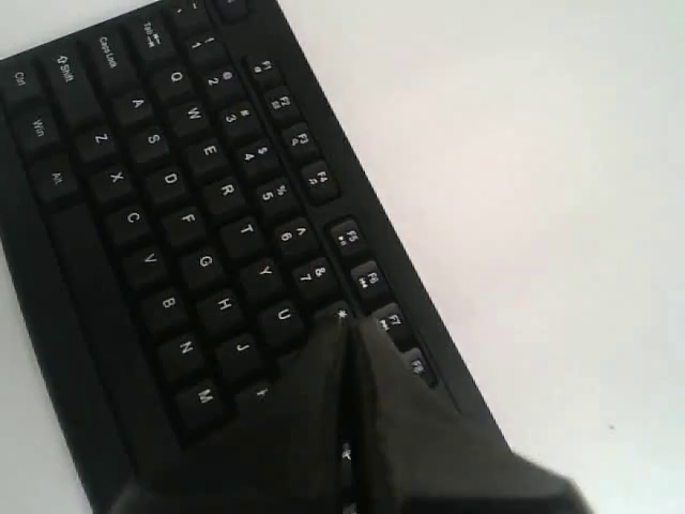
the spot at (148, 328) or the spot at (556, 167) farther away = spot at (556, 167)
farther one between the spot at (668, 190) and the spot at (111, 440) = spot at (668, 190)
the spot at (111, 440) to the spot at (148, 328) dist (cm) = 4.0
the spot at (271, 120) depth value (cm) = 22.2
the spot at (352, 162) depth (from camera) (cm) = 22.0
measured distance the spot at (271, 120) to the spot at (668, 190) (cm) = 18.6
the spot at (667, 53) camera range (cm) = 26.9
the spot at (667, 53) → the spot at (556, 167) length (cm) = 9.1
